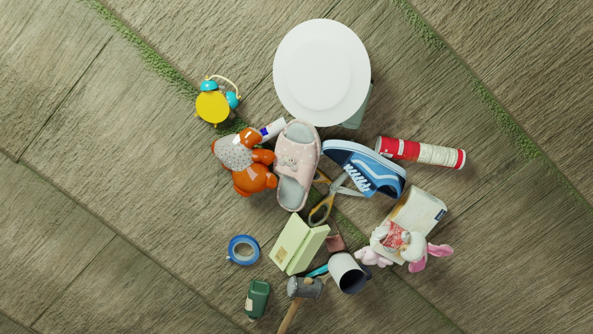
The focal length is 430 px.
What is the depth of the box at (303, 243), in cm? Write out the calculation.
Edges: (320, 225), (290, 275)
True size parallel to the image plane ≈ 16.0 cm
Size in the image = √((320 - 290)² + (275 - 225)²) = 58 px
Distance = focal length × true size / size in the image = 430 × 16.0 / 58 = 118.6 cm
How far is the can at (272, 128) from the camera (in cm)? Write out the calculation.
Edges: (283, 116), (258, 144)
True size parallel to the image plane ≈ 9.5 cm
Size in the image = √((283 - 258)² + (144 - 116)²) = 38 px
Distance = focal length × true size / size in the image = 430 × 9.5 / 38 = 107.5 cm
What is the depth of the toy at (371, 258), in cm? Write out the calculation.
Edges: (354, 253), (393, 262)
True size parallel to the image plane ≈ 11.5 cm
Size in the image = √((393 - 354)² + (262 - 253)²) = 40 px
Distance = focal length × true size / size in the image = 430 × 11.5 / 40 = 123.6 cm
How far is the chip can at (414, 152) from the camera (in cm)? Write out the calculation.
Edges: (375, 145), (465, 160)
True size parallel to the image plane ≈ 23.0 cm
Size in the image = √((465 - 375)² + (160 - 145)²) = 91 px
Distance = focal length × true size / size in the image = 430 × 23.0 / 91 = 108.7 cm
